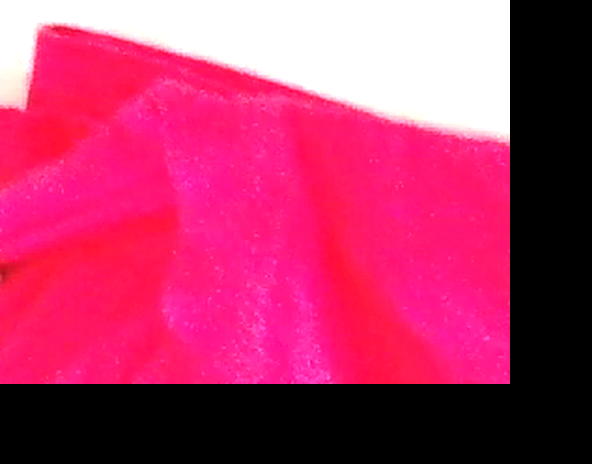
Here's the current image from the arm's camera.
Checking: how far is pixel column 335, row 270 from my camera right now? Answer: Roughly 14 centimetres.
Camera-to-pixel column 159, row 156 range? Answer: Roughly 15 centimetres.
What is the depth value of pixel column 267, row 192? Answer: Roughly 14 centimetres.
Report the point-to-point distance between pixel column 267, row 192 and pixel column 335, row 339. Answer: Roughly 3 centimetres.
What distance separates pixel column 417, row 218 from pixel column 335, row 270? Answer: Roughly 2 centimetres.
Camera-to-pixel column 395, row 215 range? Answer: Roughly 14 centimetres.
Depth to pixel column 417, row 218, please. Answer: Roughly 14 centimetres.
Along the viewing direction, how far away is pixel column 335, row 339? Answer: Roughly 14 centimetres.
